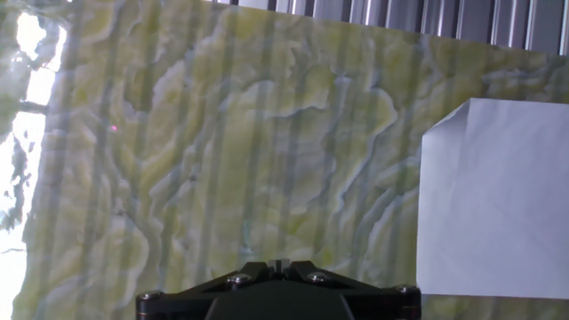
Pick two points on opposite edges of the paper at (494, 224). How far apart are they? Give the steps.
Real size ≈ 21.1 cm
Opposite edges: (492, 295), (498, 99)
Apparent size = √((498 − 492)² + (295 − 99)²) = 196 px
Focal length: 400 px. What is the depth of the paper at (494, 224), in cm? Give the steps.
Distance from the camera = focal length × real size ÷ apparent size = 400 × 21.1 ÷ 196 = 43.1 cm
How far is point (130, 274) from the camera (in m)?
0.420
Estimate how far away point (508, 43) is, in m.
0.437
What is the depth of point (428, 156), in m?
0.431
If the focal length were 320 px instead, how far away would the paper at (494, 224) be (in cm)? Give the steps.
Distance from the camera = focal length × real size ÷ apparent size = 320 × 21.1 ÷ 196 = 34.4 cm
